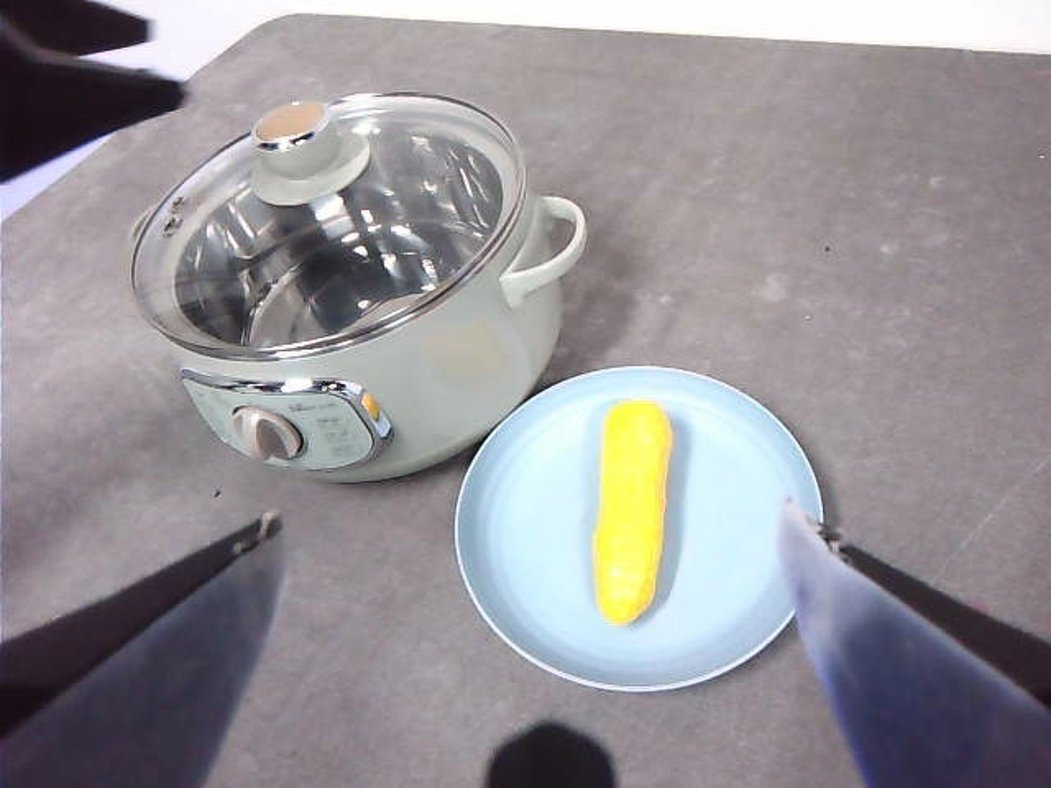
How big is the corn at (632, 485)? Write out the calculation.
Real size ≈ 12.5 cm
Edges: (619, 624), (641, 401)
Size in pixels = √((641 − 619)² + (624 − 401)²) = 224 px
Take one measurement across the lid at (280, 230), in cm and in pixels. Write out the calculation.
Real size ≈ 23.8 cm
Edges: (134, 262), (522, 180)
Size in pixels = √((522 − 134)² + (262 − 180)²) = 397 px
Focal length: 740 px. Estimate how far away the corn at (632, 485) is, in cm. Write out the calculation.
Depth = focal length × real size / size in pixels = 740 × 12.5 / 224 = 41.3 cm
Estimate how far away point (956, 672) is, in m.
0.088
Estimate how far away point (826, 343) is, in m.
0.481
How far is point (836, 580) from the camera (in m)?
0.113
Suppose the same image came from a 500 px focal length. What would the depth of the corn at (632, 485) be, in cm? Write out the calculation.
Depth = focal length × real size / size in pixels = 500 × 12.5 / 224 = 27.9 cm
